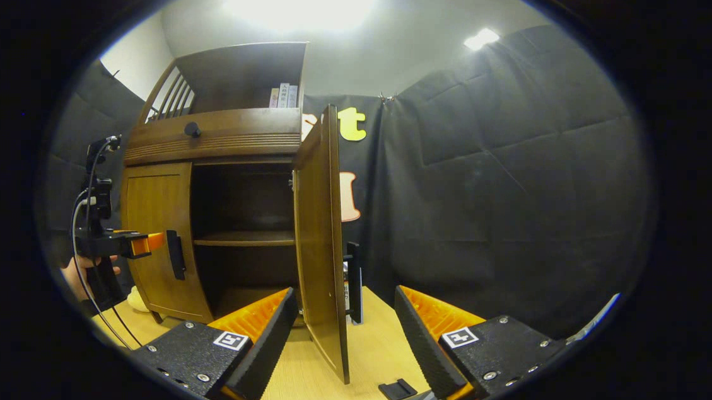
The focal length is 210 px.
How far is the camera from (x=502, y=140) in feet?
1.948

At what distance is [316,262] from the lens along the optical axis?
28.7cm

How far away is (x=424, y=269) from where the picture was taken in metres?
0.832

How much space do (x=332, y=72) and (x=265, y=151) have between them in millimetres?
1401

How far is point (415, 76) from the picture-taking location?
1.218 m

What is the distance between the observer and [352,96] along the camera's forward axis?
1399 mm

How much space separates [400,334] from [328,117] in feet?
2.236

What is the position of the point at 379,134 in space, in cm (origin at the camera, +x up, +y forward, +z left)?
(53.6, 138.7, -17.3)

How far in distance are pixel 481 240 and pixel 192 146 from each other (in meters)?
0.988

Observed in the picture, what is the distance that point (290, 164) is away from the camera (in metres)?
0.528

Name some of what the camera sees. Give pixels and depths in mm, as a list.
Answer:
- light wooden floor (375,346): 448 mm

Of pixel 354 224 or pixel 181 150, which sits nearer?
pixel 181 150

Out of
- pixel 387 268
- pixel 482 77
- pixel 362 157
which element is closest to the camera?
pixel 482 77

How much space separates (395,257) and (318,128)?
92.0 centimetres

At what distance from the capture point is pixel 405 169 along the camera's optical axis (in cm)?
106.8

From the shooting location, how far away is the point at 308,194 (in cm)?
33.0

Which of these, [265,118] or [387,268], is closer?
[265,118]

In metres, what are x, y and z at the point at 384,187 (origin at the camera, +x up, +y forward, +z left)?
(0.089, 1.249, -0.177)
